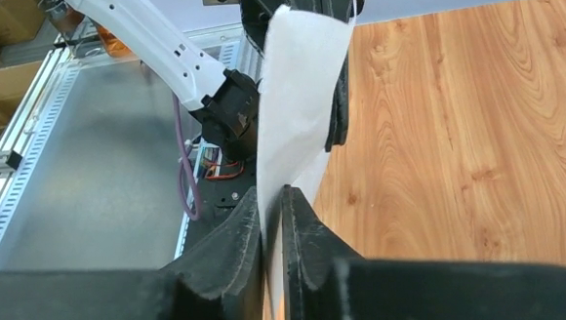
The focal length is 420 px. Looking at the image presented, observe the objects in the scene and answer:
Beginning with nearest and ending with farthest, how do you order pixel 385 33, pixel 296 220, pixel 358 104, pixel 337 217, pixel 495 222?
1. pixel 296 220
2. pixel 495 222
3. pixel 337 217
4. pixel 358 104
5. pixel 385 33

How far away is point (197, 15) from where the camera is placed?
0.823 metres

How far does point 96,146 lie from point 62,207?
123 mm

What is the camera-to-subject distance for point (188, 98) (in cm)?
51.2

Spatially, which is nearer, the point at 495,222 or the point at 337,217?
the point at 495,222

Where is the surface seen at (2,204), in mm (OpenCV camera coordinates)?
(-504, 80, 739)

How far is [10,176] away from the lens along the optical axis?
77.5cm

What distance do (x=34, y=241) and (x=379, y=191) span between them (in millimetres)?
550

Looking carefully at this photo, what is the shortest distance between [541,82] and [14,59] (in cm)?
302.8

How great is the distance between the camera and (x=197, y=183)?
0.646 metres

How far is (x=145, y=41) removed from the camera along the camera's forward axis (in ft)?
1.561

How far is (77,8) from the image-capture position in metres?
0.446

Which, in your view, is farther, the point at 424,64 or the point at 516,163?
the point at 424,64

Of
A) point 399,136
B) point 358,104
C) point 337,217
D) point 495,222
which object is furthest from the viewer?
point 358,104

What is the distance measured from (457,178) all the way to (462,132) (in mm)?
73

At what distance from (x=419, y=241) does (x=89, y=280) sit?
0.521m

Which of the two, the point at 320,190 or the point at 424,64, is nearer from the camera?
the point at 320,190

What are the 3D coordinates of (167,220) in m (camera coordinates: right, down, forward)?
(-0.173, 0.089, 0.625)

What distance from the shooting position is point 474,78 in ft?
2.030

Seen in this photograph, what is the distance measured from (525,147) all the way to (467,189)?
9.6 cm

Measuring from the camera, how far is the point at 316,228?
4.02 inches

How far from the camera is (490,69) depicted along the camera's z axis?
62.0cm

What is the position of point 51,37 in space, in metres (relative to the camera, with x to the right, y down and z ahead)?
(-1.530, -0.809, 2.694)
